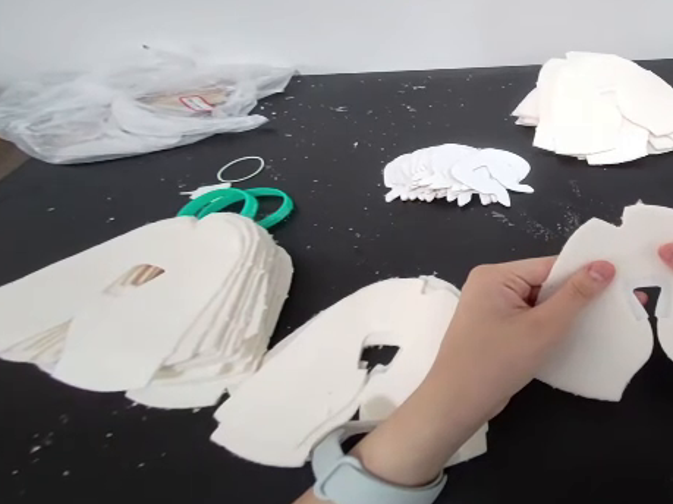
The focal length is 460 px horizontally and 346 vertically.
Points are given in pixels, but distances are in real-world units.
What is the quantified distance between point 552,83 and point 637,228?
0.951 feet

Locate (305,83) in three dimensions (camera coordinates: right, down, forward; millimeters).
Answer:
(-49, -291, 655)

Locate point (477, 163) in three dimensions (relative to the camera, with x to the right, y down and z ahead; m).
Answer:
(0.115, -0.104, 0.419)

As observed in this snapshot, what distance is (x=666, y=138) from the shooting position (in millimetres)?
351

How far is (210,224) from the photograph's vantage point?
42.4 cm

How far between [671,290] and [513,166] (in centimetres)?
24.3

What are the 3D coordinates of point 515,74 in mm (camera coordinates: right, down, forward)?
(203, -303, 544)

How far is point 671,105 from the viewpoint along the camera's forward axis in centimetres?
35.1

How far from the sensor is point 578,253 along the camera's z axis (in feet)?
0.75

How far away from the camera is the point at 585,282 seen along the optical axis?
22.3 centimetres

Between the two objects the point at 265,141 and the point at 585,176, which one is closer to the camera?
the point at 585,176

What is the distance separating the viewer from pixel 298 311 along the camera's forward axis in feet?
1.33

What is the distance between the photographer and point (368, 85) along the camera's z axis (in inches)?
24.01

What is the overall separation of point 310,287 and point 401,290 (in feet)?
0.25

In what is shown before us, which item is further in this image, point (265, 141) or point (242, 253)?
point (265, 141)

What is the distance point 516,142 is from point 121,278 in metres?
0.34

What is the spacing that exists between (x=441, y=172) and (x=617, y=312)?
0.819ft

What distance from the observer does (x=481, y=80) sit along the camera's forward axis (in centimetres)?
54.9

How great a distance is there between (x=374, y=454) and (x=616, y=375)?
12.2 centimetres

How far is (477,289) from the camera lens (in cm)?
24.8
